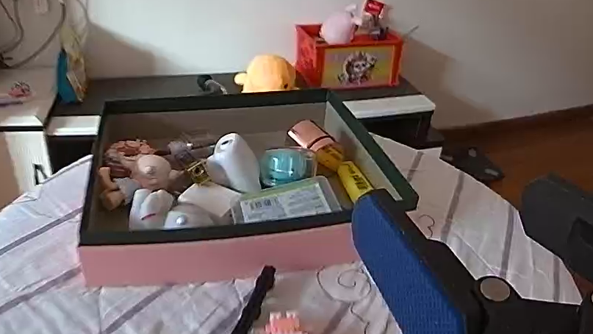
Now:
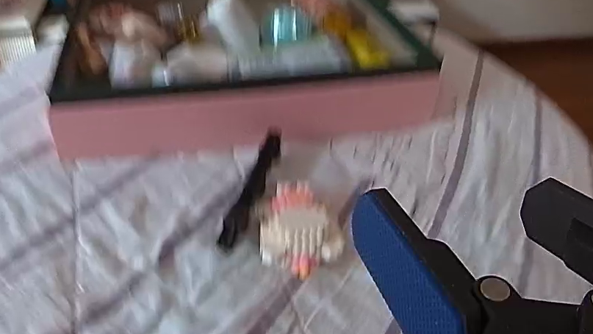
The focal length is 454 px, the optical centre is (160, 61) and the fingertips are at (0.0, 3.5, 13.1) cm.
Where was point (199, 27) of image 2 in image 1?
[207, 168]
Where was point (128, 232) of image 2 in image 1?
out of view
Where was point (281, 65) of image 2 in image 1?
[278, 206]
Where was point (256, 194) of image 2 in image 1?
[252, 320]
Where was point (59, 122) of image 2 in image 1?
[87, 259]
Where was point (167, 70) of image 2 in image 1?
[179, 211]
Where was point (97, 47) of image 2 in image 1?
[116, 184]
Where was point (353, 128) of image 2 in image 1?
[339, 259]
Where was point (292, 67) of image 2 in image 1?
[287, 208]
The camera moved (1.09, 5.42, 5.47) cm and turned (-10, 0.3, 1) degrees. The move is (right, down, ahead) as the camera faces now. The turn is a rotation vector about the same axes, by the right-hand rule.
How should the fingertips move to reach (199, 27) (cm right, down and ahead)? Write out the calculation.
Same point in image 1: (207, 168)
Lens distortion: small
Without the rotation = (207, 168) rotated by (10, -0.3, -1) degrees = (205, 86)
Disparity in y = 86 − 27 = 59 px
Pixels from centre = 86 − 61 = 25 px
Depth = (focal length × move down − pixels from centre × move ahead) / disparity = (454 × 5.42 − 25 × 5.47) / 59 = (2460.68 − 136.75) / 59 = 2323.93 / 59 = 39.4 cm
Right of the camera = (x − centre x) × depth / focal length = (199 − 160) × 39.4 / 454 = 3.4 cm
Down from the camera = (y − centre y) × depth / focal length = (27 − 61) × 39.4 / 454 = -3.0 cm
From the fingertips = (right, down, depth) − fingertips = (3.4, -3.0, 39.4) − (0.0, 3.5, 13.1) = (3.4, -6.5, 26.3) cm
Would closing now pinch that exact spot? no
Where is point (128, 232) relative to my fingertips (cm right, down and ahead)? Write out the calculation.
Same point in image 1: out of view, so can't triangulate
Estimated depth ≈ 25.0 cm
Right of the camera ≈ -1.9 cm
Down from the camera ≈ 9.9 cm
From the fingertips = (right, down, depth) − fingertips = (-1.9, 9.9, 25.0) − (0.0, 3.5, 13.1) = (-1.9, 6.4, 11.9) cm
Would closing now pinch that exact spot? no
